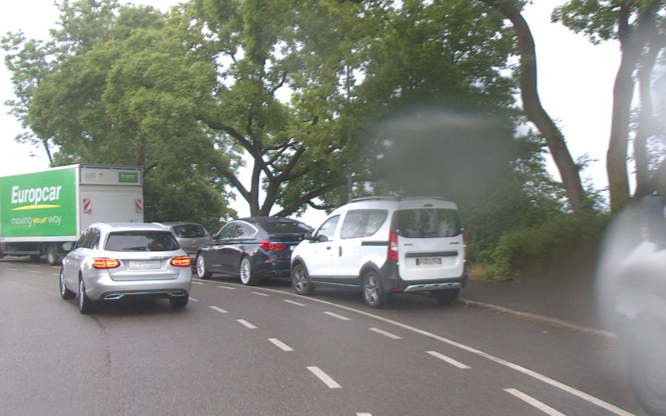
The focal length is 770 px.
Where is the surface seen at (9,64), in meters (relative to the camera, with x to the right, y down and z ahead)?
(-19.49, -8.25, 47.23)

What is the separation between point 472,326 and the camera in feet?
35.9

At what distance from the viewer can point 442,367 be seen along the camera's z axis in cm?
793

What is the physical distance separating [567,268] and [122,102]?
55.2 feet

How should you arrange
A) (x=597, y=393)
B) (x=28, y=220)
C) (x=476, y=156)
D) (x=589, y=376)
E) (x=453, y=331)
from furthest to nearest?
(x=28, y=220) > (x=476, y=156) > (x=453, y=331) > (x=589, y=376) > (x=597, y=393)

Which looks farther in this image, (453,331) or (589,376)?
(453,331)

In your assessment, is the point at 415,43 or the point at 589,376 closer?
the point at 589,376

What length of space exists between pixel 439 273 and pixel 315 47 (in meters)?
14.1

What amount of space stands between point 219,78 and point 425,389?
1820 cm

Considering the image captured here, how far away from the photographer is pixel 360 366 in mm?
8144

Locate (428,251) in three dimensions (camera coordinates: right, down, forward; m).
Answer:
(1.60, 0.69, 12.77)

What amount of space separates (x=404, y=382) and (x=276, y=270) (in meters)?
10.4

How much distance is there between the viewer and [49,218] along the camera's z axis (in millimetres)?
28338

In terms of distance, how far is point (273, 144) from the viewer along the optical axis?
32.9 m

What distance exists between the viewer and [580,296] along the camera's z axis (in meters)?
13.1

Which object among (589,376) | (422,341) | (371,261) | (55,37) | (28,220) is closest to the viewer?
(589,376)

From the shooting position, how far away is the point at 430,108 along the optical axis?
20823 mm

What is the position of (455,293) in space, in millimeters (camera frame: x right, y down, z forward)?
(2167, 1437, 13457)

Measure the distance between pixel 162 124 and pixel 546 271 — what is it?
502 inches

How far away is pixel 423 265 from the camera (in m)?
12.8

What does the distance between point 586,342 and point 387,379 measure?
10.6 feet

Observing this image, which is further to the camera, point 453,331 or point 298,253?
point 298,253

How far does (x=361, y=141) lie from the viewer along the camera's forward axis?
24214 millimetres
